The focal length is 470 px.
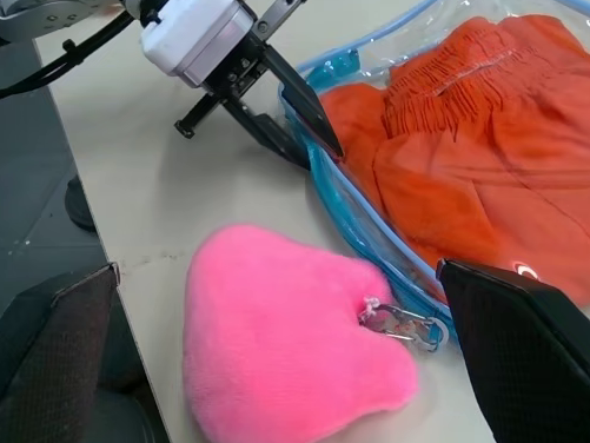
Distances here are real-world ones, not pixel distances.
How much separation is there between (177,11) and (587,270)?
210 mm

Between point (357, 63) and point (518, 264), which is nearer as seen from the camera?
point (518, 264)

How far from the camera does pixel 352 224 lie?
0.781 feet

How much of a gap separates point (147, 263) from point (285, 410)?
5.40 inches

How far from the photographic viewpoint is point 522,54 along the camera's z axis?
12.22 inches

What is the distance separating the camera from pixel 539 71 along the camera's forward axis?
0.295 meters

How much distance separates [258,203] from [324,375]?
0.440 feet

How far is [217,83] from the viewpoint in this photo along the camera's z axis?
25.3 centimetres

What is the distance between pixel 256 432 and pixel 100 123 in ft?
0.995

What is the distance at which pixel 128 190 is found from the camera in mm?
311

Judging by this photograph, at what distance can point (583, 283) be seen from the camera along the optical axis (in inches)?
7.93

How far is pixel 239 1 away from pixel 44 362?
0.198 meters

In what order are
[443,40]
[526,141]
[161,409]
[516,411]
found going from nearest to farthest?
[516,411] < [161,409] < [526,141] < [443,40]

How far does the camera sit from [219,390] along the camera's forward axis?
0.533 ft

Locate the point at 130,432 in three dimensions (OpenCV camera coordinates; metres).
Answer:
(-0.143, 0.184, 0.388)

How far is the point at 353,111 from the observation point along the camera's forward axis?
11.92 inches

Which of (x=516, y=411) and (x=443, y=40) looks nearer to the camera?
(x=516, y=411)

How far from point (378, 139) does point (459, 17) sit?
0.157 metres

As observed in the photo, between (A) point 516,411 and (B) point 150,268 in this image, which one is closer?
(A) point 516,411

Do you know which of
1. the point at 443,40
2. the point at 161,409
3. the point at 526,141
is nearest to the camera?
the point at 161,409

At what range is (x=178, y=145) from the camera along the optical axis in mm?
336

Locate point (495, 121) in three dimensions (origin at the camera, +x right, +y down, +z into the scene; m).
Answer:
(0.111, -0.055, 0.269)

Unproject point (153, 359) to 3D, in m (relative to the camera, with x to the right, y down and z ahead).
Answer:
(-0.069, 0.067, 0.220)
